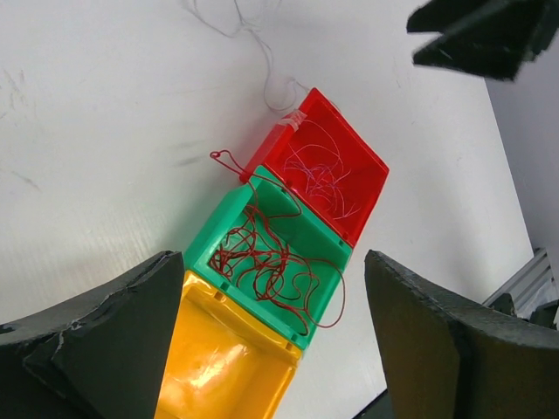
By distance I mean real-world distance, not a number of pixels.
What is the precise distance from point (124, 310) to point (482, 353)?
0.079 meters

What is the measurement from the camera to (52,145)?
33.8 cm

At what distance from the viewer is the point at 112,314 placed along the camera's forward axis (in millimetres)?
86

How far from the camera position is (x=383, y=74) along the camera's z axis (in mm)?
611

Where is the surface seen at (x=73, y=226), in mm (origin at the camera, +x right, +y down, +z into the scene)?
(-186, 15, 339)

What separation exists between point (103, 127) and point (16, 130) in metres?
0.071

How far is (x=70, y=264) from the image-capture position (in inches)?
13.12

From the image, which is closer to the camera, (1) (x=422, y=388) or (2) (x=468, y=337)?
(2) (x=468, y=337)

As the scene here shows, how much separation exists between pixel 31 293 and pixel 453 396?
0.344 meters

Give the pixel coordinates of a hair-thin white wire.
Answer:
(265,54)

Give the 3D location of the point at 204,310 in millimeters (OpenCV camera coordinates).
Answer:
(-77, 104, 388)

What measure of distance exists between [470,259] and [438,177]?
0.531ft

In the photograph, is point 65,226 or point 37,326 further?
point 65,226

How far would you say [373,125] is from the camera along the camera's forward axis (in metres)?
0.582

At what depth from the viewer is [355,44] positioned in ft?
1.918

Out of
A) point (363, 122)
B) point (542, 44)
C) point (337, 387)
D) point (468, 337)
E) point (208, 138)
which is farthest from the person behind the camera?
point (363, 122)

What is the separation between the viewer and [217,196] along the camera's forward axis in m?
0.422

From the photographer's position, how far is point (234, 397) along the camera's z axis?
0.397 meters
